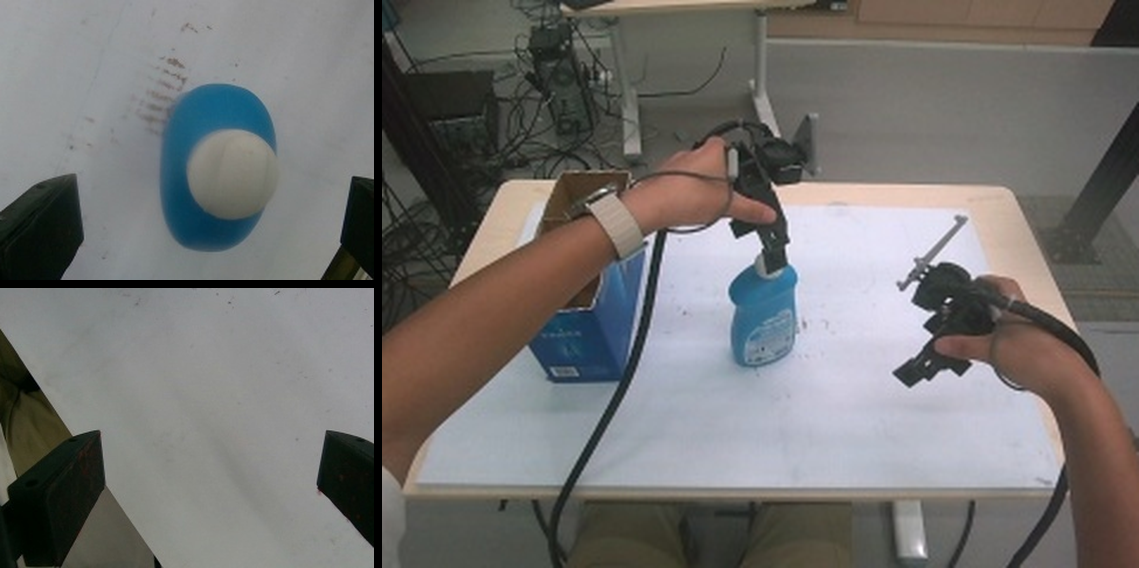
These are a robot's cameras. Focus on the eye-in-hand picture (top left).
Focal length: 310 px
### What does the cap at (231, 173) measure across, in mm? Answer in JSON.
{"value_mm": 31}

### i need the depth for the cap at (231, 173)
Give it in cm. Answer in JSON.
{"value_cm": 10.0}

